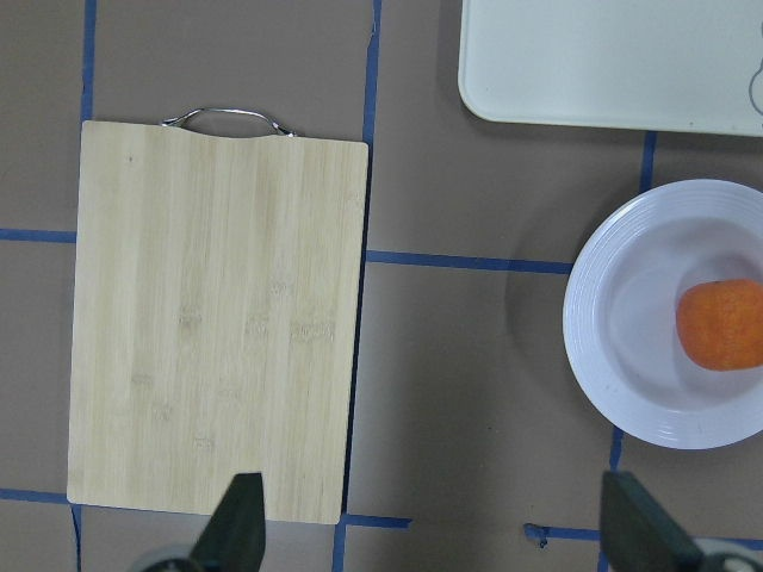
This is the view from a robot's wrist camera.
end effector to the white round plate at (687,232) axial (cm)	31
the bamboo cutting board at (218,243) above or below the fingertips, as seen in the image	above
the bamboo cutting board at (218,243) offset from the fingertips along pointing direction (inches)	12
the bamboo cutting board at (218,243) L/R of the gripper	left
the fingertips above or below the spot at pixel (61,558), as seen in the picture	above
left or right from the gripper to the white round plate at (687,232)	right
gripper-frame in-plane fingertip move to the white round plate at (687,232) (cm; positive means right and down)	24, -7
